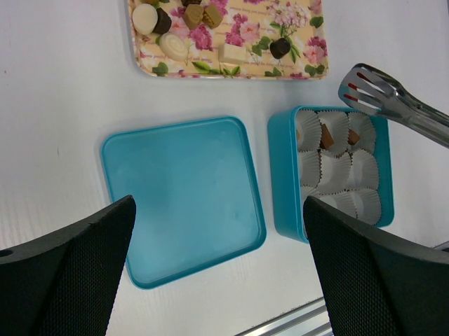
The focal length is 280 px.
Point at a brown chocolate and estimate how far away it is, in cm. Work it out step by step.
Location: (192, 17)
Edge pixels: (184, 12), (201, 20)
Size in pixels = √((201 − 184)² + (20 − 12)²) = 19 px
True size ≈ 2.3 cm
Distance from the camera = focal length × true size / size in pixels = 280 × 2.3 / 19 = 33.9 cm
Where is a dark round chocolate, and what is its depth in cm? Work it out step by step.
Location: (279, 48)
Edge pixels: (271, 52), (289, 43)
Size in pixels = √((289 − 271)² + (52 − 43)²) = 20 px
True size ≈ 2.9 cm
Distance from the camera = focal length × true size / size in pixels = 280 × 2.9 / 20 = 40.6 cm
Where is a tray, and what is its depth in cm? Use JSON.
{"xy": [253, 22], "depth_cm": 39.4}
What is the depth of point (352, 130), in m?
0.44
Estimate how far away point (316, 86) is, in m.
0.44
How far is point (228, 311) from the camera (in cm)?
36.9
